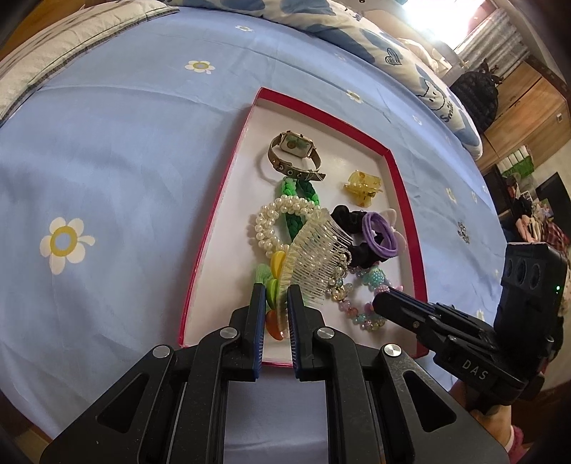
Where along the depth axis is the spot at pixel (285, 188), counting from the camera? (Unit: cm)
19 centimeters.
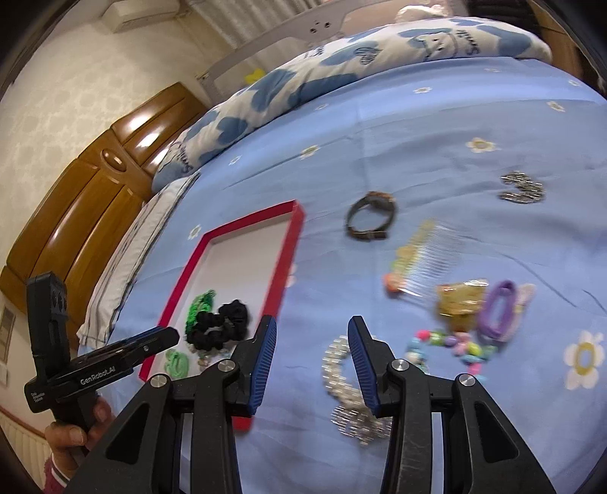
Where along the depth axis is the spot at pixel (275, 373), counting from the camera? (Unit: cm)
20 centimeters.
